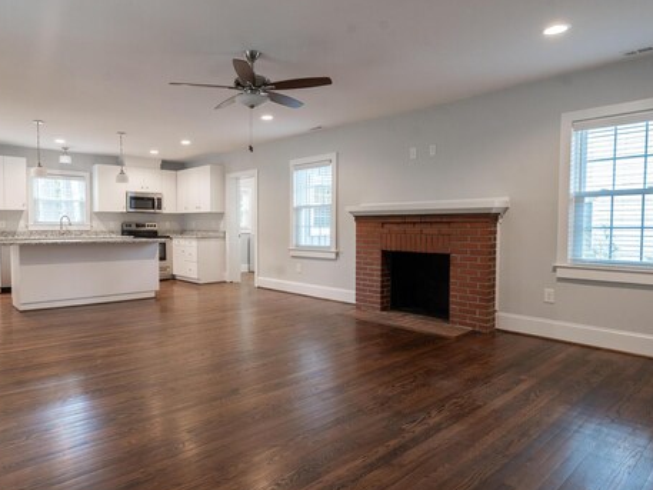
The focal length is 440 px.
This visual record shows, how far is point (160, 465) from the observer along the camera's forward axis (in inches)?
76.3

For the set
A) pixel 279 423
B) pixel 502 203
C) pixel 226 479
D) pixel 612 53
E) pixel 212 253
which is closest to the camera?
pixel 226 479

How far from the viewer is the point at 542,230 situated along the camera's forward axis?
14.8ft

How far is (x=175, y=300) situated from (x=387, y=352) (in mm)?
3534

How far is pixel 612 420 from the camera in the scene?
2697 mm

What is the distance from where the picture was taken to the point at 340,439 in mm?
2278

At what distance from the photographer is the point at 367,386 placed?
9.94 feet

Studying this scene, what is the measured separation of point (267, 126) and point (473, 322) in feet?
11.8

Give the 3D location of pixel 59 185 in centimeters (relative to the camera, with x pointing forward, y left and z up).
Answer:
(756, 495, 111)

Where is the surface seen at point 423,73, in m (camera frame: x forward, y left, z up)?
(4.09, -0.86, 1.56)

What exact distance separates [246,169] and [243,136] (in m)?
1.08

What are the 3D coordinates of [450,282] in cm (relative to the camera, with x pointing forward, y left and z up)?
(495, -133, -40)

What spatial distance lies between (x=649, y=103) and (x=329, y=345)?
3337 millimetres

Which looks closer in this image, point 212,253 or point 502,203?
point 502,203

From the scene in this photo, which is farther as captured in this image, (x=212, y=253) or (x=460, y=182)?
(x=212, y=253)

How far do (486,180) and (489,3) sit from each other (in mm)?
2287

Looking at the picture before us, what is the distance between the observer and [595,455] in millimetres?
2289

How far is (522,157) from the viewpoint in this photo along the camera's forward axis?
15.1ft

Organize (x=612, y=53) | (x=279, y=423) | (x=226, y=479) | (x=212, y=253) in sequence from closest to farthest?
1. (x=226, y=479)
2. (x=279, y=423)
3. (x=612, y=53)
4. (x=212, y=253)

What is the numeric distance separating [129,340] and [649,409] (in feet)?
12.9

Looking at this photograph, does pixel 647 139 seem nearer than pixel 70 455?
No

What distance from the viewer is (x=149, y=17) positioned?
2759 millimetres

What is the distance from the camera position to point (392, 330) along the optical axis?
462 centimetres
